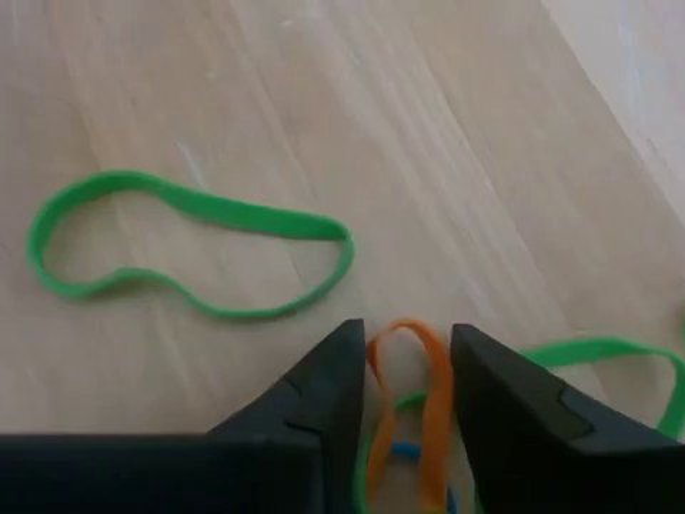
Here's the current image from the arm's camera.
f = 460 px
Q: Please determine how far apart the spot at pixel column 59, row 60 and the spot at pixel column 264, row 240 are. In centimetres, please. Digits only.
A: 7.2
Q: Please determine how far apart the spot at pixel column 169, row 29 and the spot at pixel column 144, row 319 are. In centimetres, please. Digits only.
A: 7.9
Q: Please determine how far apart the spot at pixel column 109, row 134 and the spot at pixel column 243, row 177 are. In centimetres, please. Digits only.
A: 3.5
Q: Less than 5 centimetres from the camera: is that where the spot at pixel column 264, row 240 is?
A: No
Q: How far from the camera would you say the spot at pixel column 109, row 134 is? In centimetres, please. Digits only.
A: 11.7
